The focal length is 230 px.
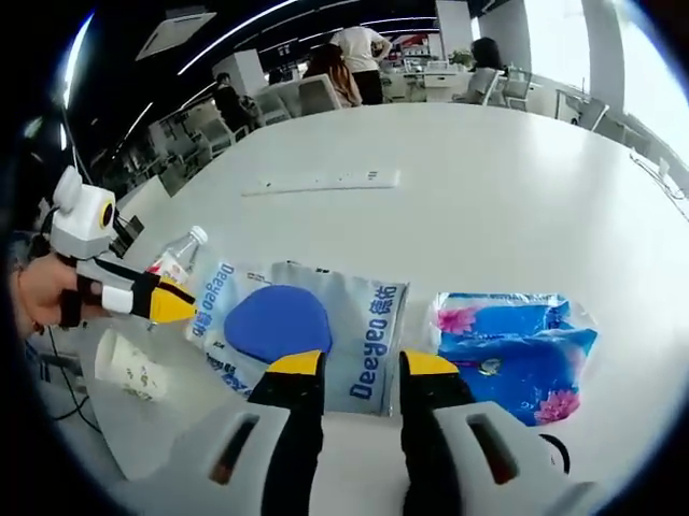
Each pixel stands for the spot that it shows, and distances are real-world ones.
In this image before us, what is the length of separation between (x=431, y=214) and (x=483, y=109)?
651mm

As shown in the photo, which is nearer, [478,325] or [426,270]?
[478,325]

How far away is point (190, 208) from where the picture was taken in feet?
1.46

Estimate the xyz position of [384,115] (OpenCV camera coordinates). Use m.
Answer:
(0.081, -0.406, 0.595)

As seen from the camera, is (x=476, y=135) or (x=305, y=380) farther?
(x=476, y=135)

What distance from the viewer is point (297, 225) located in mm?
288

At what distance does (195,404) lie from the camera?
137 mm

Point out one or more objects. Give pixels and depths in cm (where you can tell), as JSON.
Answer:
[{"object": "blue flowered tissue pack", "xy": [517, 349], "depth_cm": 11.2}, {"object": "paper cup", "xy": [131, 371]}]

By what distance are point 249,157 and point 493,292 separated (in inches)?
26.69

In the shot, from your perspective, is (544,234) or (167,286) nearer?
(167,286)

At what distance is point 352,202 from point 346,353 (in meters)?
0.20

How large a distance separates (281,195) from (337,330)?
274 millimetres

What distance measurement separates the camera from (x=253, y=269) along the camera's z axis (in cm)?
22.9

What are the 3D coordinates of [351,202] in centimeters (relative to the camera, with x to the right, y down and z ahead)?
(-0.8, -6.3, 29.8)

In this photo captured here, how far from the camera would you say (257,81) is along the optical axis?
3.66 meters

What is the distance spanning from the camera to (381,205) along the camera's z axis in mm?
281

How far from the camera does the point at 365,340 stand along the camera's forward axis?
0.466 ft

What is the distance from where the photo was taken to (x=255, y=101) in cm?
221.0
